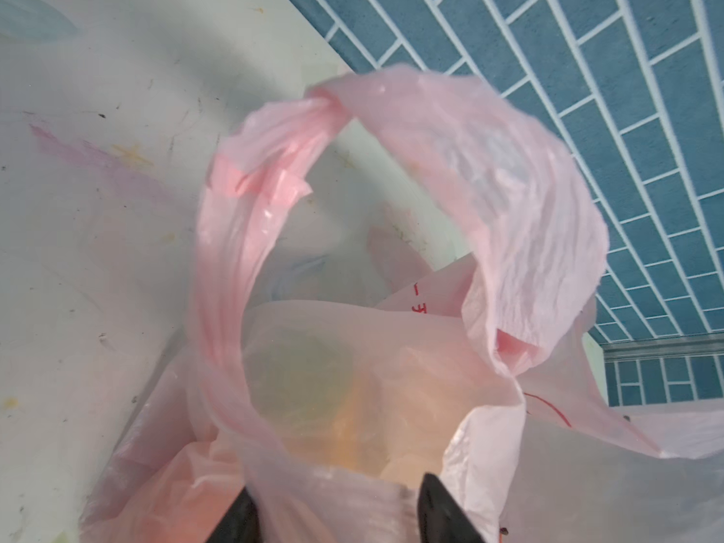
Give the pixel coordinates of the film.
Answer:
(320,406)

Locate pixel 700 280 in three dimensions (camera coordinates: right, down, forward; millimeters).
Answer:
(603, 17, 624)

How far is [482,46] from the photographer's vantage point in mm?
386

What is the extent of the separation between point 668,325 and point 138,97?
3.303ft

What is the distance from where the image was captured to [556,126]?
447mm

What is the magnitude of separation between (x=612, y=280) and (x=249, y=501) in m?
0.783

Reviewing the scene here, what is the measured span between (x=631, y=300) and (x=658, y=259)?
0.140 m

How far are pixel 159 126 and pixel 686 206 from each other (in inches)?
26.01

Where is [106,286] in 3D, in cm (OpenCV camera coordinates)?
(-15.1, 0.8, 18.4)

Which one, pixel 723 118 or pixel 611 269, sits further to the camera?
pixel 611 269

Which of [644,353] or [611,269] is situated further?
[644,353]

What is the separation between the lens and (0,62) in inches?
7.01

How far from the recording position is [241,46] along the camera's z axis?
0.296 m

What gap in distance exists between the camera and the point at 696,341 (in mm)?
725

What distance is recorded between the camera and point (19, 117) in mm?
177

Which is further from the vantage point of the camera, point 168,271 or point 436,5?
point 436,5

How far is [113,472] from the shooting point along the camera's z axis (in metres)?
0.165

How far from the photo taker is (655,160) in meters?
0.453
